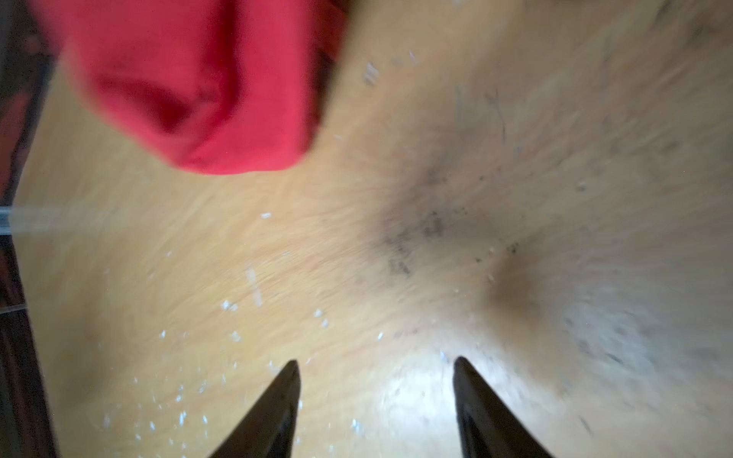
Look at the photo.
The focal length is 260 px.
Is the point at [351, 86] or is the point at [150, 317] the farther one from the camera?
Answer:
point at [150, 317]
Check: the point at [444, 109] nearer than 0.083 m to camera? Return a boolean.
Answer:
false
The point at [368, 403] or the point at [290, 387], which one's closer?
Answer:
point at [290, 387]
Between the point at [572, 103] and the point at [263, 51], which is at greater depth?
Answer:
point at [263, 51]
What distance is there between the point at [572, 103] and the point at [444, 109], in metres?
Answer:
0.046
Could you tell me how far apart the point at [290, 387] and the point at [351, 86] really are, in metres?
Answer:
0.129
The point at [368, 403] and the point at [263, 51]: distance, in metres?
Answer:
0.182
